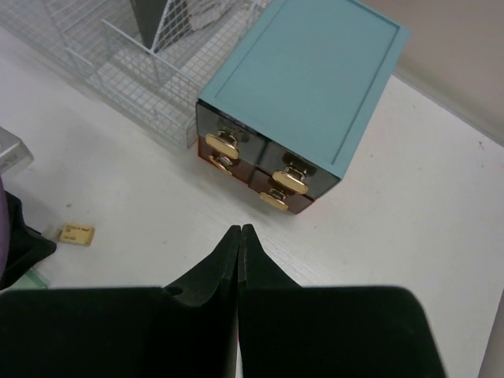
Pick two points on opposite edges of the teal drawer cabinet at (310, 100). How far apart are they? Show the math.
Real size ≈ 15.9 cm
Edge pixels: (229, 55), (364, 131)
Apparent size = √((364 - 229)² + (131 - 55)²) = 155 px
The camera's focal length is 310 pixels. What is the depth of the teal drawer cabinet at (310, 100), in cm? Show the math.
Depth = focal length · real size / apparent size = 310 · 15.9 / 155 = 31.8 cm
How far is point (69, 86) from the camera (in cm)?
44.3
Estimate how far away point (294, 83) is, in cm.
32.7
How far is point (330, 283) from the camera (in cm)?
41.5
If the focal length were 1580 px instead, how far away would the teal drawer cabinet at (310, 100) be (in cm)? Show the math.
Depth = focal length · real size / apparent size = 1580 · 15.9 / 155 = 162.1 cm
